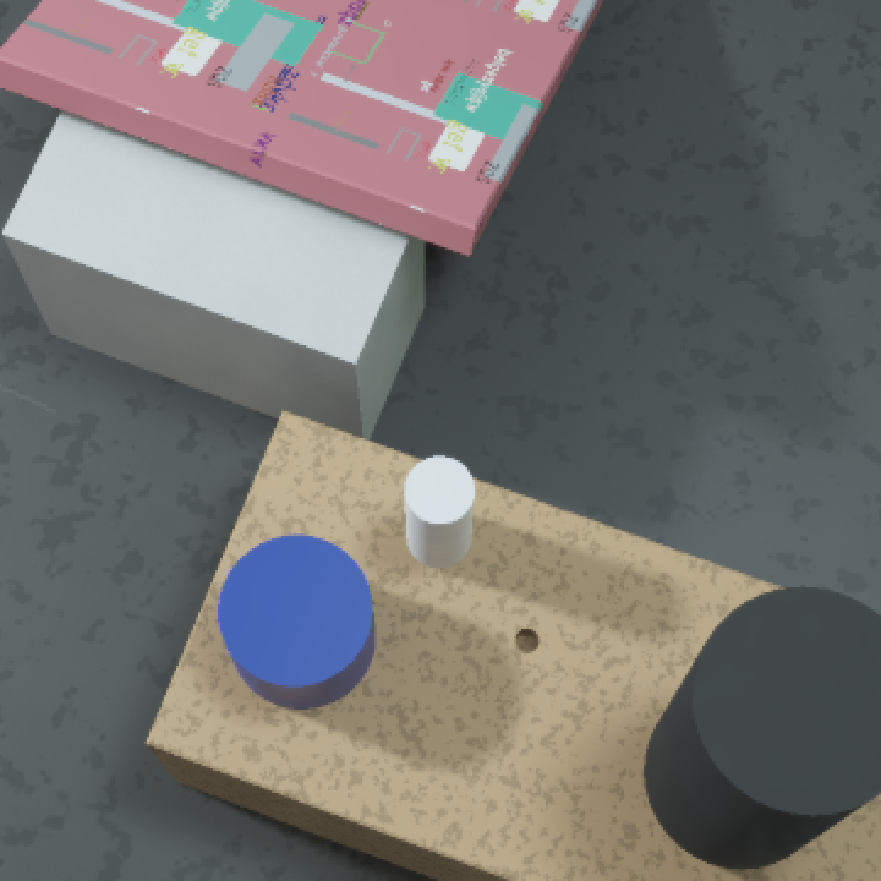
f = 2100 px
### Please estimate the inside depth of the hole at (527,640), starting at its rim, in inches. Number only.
0.2

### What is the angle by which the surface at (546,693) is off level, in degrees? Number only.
0

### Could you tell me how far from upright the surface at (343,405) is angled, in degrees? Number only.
0

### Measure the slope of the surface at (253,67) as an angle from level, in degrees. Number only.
28

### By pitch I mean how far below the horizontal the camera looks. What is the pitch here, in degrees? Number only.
73

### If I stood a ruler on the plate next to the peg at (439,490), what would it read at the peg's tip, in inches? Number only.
1.1

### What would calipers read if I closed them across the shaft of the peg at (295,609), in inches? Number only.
1.0

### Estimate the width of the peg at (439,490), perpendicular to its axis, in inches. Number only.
0.4

